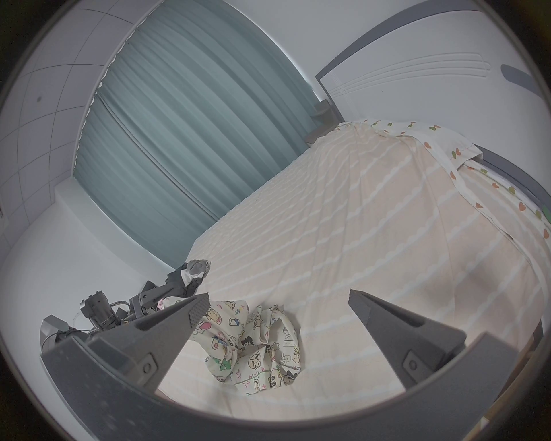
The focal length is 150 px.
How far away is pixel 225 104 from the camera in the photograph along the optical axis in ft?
3.70

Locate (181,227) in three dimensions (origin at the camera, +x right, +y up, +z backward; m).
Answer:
(-1.330, -0.095, -1.888)

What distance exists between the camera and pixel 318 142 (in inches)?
40.29

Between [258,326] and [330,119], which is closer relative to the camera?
[258,326]

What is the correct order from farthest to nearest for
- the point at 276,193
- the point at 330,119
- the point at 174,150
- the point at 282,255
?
the point at 174,150 > the point at 330,119 > the point at 276,193 > the point at 282,255

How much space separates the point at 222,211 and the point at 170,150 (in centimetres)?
93.9

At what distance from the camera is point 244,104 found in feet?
3.77

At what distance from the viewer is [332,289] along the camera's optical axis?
12.63 inches

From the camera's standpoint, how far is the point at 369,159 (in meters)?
0.39

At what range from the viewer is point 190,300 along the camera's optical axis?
2.86 inches

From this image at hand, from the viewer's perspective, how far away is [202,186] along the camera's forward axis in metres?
1.58

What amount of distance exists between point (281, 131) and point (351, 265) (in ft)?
4.70

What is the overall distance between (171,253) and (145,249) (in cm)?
57.1

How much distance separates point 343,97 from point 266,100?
0.74 meters

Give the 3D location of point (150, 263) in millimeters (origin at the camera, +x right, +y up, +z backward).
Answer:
(-2196, -751, -2075)

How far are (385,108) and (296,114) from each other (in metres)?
0.99

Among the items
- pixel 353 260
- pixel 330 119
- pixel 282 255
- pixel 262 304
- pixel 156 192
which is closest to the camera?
pixel 353 260

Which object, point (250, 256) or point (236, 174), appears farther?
point (236, 174)

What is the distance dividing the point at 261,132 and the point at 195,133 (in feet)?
2.23

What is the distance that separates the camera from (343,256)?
35.1 cm

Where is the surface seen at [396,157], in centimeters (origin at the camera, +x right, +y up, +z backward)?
(33.3, 17.3, -31.8)

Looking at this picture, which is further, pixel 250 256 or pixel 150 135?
pixel 150 135

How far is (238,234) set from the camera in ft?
3.05
